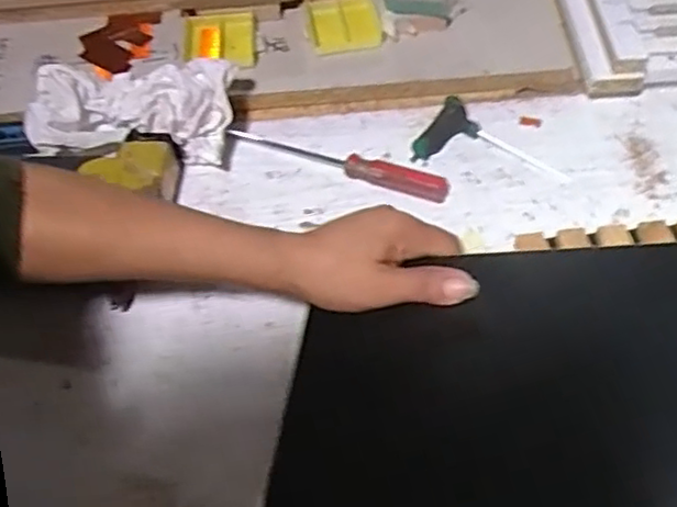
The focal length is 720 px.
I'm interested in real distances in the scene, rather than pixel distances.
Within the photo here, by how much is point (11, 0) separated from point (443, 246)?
1.622 feet

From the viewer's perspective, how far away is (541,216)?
580mm

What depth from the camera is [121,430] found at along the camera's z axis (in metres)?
0.489

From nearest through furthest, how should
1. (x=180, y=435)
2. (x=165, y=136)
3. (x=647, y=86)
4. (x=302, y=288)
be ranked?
(x=302, y=288) → (x=180, y=435) → (x=165, y=136) → (x=647, y=86)

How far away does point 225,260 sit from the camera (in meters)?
0.439

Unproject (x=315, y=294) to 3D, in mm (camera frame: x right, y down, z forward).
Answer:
(-14, 25, 440)

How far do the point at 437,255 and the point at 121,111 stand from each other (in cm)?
29.8

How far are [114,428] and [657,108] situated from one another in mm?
519

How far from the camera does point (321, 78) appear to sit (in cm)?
63.7

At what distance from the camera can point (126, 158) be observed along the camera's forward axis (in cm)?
56.6

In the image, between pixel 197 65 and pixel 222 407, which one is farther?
pixel 197 65

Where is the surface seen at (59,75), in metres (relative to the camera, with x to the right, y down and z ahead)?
(-0.232, -0.149, 0.600)

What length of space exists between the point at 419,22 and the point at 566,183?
206 millimetres

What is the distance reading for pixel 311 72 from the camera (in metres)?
0.642

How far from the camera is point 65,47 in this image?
26.69 inches

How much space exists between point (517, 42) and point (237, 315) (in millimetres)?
364

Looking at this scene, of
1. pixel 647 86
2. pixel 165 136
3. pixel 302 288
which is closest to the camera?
pixel 302 288

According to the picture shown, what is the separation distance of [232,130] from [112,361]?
0.739 ft

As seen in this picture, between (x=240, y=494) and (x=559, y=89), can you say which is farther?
(x=559, y=89)

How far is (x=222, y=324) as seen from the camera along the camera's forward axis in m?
0.531

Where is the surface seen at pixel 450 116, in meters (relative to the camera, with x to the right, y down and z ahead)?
(0.097, -0.119, 0.623)

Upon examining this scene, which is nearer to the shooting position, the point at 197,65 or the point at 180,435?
the point at 180,435

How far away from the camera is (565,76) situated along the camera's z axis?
65.1 cm
